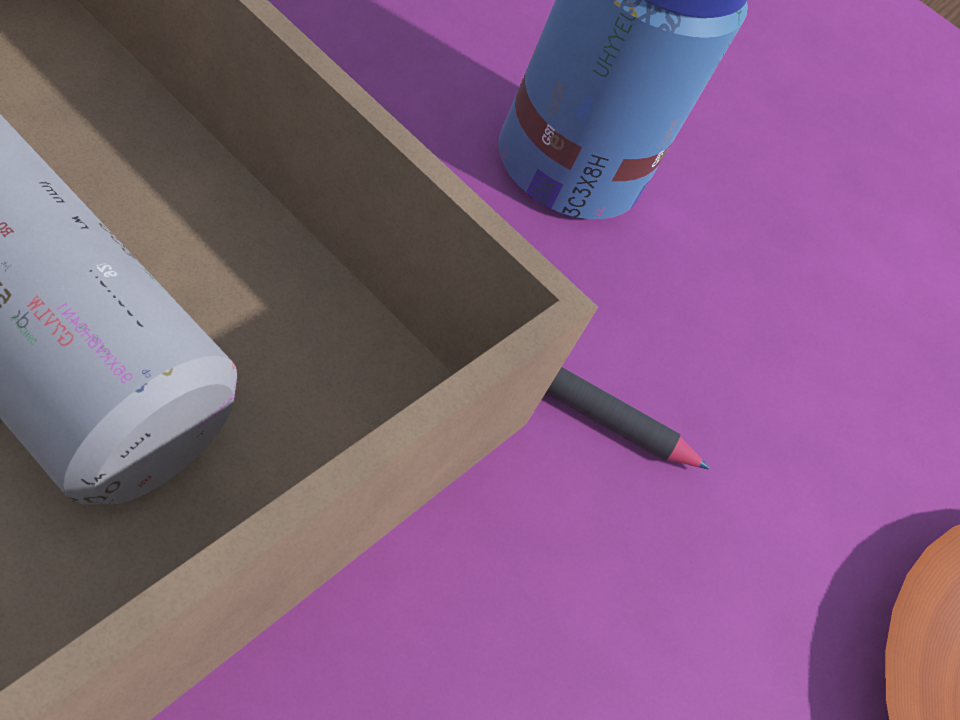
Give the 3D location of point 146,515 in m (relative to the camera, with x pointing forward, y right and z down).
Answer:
(0.347, -0.108, 0.050)

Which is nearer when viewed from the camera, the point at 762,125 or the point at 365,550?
the point at 365,550

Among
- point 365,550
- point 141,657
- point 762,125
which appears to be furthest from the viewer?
point 762,125

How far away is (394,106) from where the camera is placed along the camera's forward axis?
50.0 centimetres

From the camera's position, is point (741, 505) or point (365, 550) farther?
point (741, 505)

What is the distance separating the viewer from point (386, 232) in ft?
1.318

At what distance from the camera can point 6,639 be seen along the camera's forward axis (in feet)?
1.025

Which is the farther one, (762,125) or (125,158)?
(762,125)

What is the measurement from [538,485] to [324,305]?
0.108m

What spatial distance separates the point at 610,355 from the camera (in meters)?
0.450

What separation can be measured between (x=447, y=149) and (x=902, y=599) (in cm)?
27.1

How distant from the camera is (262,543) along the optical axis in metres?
0.275

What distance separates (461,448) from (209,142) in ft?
0.603

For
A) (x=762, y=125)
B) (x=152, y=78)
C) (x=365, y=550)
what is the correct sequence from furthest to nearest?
1. (x=762, y=125)
2. (x=152, y=78)
3. (x=365, y=550)

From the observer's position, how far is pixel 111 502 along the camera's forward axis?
0.329 metres

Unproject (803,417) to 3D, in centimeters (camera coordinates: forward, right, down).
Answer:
(46.2, 13.9, 2.5)

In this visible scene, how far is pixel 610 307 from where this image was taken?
0.466m

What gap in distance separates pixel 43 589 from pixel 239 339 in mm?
114

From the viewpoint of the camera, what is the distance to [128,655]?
0.253m

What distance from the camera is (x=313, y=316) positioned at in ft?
1.353

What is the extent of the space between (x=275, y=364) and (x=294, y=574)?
10.2 centimetres

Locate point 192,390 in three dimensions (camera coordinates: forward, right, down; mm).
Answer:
(314, -84, 9)

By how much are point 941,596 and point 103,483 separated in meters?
0.307
